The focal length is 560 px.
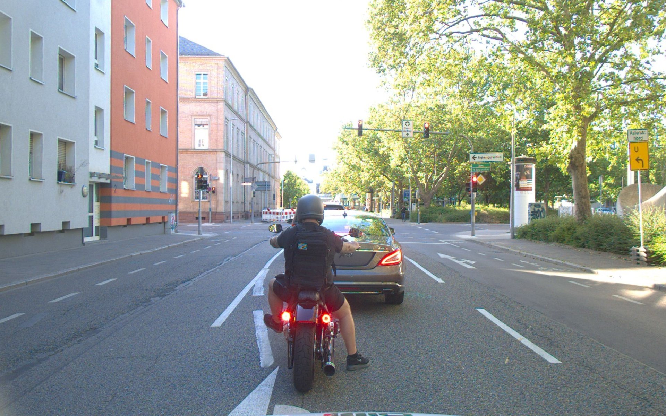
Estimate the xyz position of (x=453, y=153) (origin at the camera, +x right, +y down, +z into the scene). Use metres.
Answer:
(13.01, -5.50, 63.61)

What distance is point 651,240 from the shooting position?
50.5 ft

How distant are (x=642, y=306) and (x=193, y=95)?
4403 cm

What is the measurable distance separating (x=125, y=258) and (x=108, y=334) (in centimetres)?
1062

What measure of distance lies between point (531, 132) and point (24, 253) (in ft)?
152

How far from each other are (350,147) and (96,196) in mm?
56476

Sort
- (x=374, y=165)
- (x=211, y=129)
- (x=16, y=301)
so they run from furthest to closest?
(x=374, y=165) > (x=211, y=129) > (x=16, y=301)

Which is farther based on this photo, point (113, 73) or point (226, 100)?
point (226, 100)

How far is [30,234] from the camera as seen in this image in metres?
16.4

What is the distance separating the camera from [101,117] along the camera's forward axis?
2126 cm

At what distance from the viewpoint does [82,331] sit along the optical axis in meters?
7.14

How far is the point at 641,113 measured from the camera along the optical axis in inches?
917

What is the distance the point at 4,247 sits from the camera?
14.8 meters

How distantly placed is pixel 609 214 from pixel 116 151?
62.8ft

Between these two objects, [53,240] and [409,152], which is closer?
[53,240]

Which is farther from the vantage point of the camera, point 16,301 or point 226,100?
point 226,100

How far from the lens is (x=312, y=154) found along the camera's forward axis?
171 ft

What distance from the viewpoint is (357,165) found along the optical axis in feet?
251

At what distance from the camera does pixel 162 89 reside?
28.5 meters

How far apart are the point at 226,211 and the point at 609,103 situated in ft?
115

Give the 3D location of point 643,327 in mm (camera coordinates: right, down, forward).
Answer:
(4082, 1561, 7492)

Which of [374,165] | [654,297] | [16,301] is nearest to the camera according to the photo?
[16,301]

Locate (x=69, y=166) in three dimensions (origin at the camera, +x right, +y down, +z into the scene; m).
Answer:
(-8.96, -1.21, 18.66)
